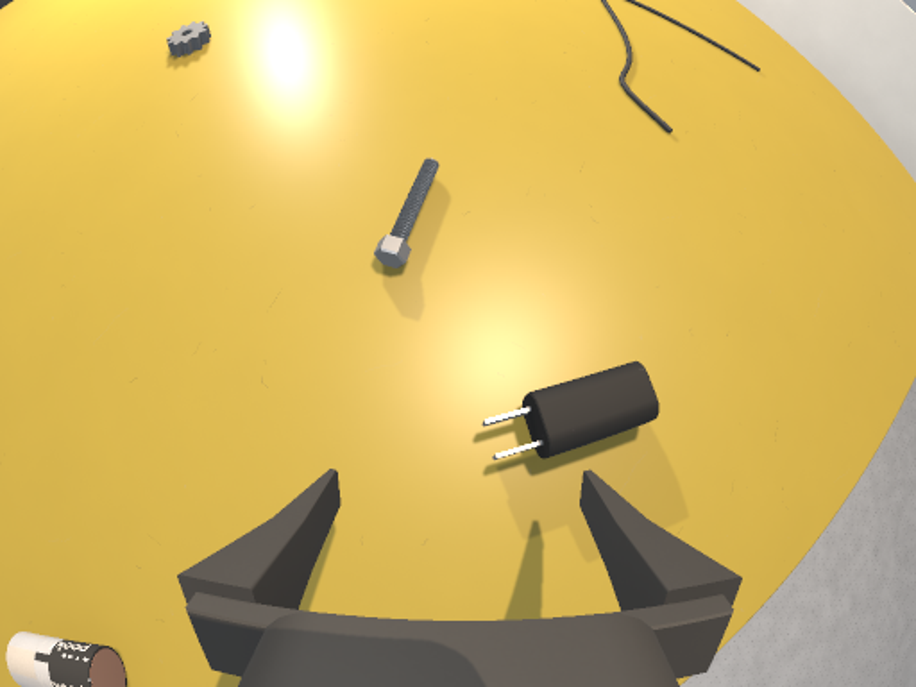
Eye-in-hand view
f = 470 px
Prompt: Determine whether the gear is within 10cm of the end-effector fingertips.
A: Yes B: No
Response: B

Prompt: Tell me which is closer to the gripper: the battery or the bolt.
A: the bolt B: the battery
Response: A

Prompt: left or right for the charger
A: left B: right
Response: B

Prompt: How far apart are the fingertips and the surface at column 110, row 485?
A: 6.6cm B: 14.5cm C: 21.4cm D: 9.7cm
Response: B

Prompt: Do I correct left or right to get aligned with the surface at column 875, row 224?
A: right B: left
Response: A

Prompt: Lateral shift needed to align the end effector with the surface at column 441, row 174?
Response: 1.0cm to the left.

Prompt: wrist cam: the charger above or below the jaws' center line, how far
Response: 1.6cm up.

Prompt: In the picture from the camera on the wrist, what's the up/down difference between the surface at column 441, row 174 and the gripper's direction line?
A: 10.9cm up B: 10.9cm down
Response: A

